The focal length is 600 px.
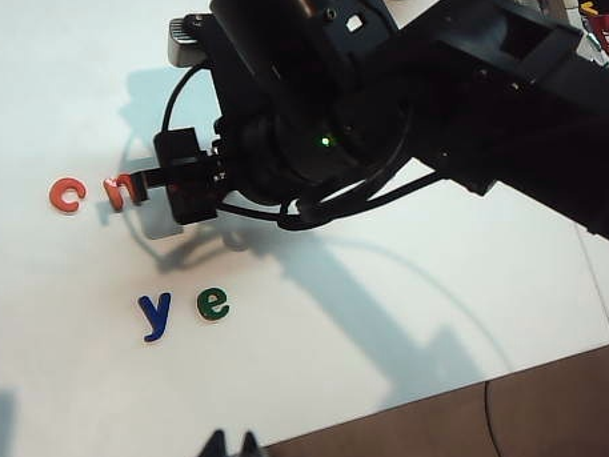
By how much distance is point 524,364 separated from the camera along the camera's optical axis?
56.6 cm

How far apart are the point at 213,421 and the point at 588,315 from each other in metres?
0.402

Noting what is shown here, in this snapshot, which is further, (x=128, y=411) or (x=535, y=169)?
(x=128, y=411)

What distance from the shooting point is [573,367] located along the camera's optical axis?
1.583 m

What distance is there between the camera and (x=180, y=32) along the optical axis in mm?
374

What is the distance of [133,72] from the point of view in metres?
0.477

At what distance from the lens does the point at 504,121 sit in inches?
8.79

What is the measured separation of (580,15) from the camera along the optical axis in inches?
26.73

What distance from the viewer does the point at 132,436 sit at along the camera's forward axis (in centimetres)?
40.1

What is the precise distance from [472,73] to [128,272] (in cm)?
29.5

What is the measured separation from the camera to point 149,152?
0.464 m

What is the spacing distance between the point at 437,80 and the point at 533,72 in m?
0.033

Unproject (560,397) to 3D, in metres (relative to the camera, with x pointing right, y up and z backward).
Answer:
(0.633, -0.419, -1.534)

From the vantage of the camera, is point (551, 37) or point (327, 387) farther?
point (327, 387)

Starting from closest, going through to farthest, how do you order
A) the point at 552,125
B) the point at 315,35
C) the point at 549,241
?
1. the point at 552,125
2. the point at 315,35
3. the point at 549,241

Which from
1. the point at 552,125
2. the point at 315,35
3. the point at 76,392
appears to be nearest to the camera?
the point at 552,125

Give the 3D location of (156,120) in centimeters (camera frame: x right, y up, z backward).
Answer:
(-11.7, 8.5, -47.3)

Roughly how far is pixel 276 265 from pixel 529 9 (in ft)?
0.950

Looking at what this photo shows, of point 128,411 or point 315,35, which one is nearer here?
point 315,35

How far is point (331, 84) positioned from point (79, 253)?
23.6cm

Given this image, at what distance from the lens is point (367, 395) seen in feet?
1.594

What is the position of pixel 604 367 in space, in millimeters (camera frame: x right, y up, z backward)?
(788, -364, -1629)

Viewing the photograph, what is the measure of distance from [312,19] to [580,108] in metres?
0.118
